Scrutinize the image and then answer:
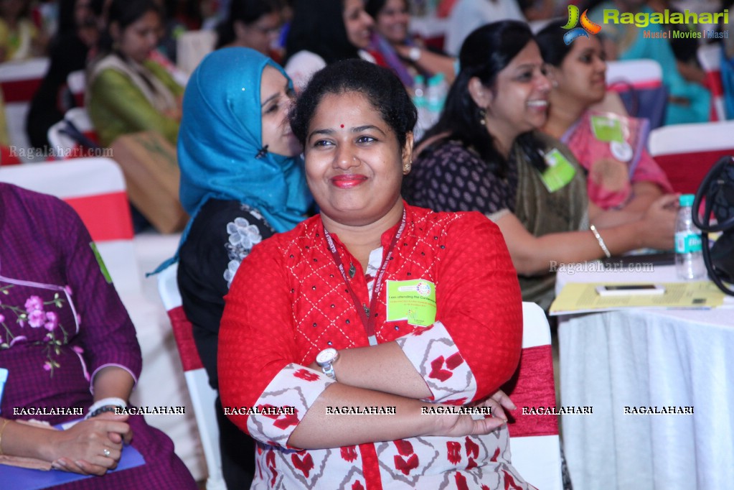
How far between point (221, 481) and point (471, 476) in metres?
0.85

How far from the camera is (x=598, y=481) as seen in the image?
87.7 inches

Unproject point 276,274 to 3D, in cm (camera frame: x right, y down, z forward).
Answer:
(-18, 6, 167)

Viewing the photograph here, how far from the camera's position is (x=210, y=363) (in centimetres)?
204

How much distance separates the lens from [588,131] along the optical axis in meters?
3.30

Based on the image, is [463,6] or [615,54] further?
[463,6]

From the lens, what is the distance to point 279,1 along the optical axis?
512cm

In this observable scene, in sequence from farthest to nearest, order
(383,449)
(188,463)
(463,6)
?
1. (463,6)
2. (188,463)
3. (383,449)

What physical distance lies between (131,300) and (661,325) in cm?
188

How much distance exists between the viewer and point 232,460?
2.07 meters

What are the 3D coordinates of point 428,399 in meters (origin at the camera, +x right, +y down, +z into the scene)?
(0.11, 0.28, 1.55)

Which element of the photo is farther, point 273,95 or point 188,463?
point 188,463

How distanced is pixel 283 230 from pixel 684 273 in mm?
1037

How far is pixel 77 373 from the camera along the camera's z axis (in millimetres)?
1891

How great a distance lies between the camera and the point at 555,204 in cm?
284

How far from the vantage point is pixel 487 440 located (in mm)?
1612

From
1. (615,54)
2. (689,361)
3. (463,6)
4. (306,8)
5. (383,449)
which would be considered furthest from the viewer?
(463,6)

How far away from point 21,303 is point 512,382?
42.1 inches

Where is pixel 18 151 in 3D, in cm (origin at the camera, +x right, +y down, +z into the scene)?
(-192, -52, 465)

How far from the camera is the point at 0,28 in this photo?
7.95 meters

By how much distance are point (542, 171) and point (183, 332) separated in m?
1.36

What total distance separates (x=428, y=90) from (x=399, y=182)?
3.10 meters

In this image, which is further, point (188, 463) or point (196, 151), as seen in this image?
point (188, 463)
